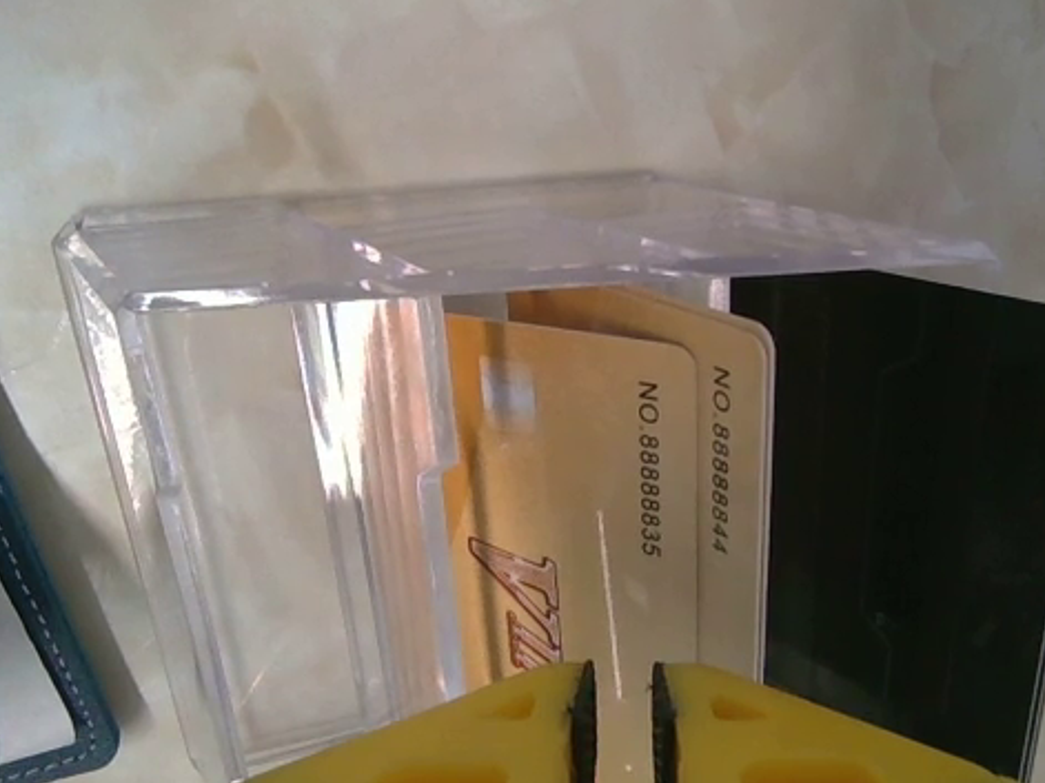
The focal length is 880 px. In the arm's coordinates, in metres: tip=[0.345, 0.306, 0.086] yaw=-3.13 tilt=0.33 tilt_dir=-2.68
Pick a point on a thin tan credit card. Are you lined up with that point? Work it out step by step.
Thin tan credit card: at (569, 489)
Going straight down, the gripper lands at: (568, 580)
Gap right in the image ≈ 0.001 m
Gap up in the image ≈ 0.013 m
Image right, in the arm's axes = (cos(yaw), sin(yaw)) = (cos(-3.13), sin(-3.13)) = (-1.000, -0.012)
Image up, in the arm's axes = (-sin(yaw), cos(yaw)) = (0.012, -1.000)
Move = gap right * image right + gap up * image up = 0.001 * (-1.000, -0.012) + 0.013 * (0.012, -1.000) = (-0.001, -0.013) m
New position = tip + move = (0.345, 0.306) + (-0.001, -0.013) = (0.344, 0.293) m
Distance to move = sqrt((-0.001)^2 + (-0.013)^2) = 0.013 m
Lined up (within 0.02 m)? 0.013 < 0.02, so yes
